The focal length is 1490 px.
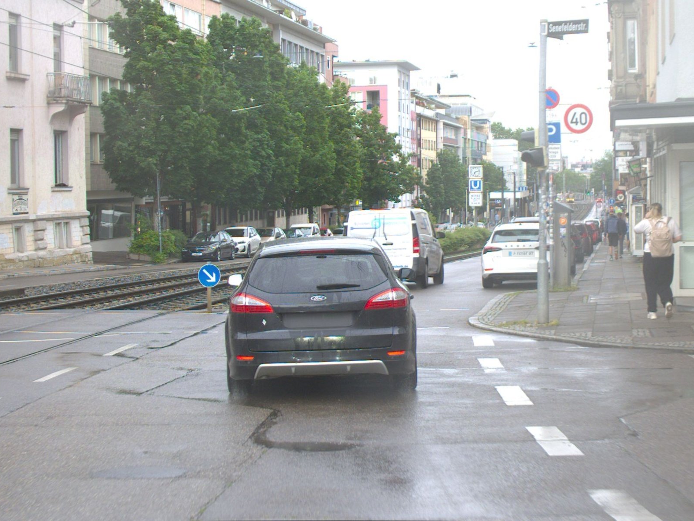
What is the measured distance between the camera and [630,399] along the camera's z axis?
13.7 meters

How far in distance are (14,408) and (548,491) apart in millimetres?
6254

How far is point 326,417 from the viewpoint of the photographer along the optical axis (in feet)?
42.4

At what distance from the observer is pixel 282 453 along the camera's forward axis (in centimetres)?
1066

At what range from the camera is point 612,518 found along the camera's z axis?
8102 mm

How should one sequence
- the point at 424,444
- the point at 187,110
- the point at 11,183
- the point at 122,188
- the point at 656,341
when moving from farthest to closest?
the point at 122,188, the point at 187,110, the point at 11,183, the point at 656,341, the point at 424,444

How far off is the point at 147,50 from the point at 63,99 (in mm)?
12975

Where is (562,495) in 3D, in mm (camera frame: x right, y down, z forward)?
(1276, 1379, 8828)

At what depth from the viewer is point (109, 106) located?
74.0 m

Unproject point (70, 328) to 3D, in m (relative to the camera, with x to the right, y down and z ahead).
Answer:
(-4.27, 1.04, 22.95)

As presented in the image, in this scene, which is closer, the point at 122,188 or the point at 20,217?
the point at 20,217

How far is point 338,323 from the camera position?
42.5 ft

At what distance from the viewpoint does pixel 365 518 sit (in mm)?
8192

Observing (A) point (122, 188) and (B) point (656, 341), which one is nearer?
(B) point (656, 341)

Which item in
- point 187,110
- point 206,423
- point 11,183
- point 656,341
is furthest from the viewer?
point 187,110

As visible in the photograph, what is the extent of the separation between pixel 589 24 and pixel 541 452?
1098cm

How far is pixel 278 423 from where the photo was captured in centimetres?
1232

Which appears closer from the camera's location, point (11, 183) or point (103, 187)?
point (11, 183)

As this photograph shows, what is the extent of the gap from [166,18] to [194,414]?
195 ft

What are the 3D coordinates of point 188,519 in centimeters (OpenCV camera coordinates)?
(-88, 142, 820)

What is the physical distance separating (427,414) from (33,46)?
46045mm

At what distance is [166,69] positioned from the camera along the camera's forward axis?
227 ft

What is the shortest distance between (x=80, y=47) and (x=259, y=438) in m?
51.1
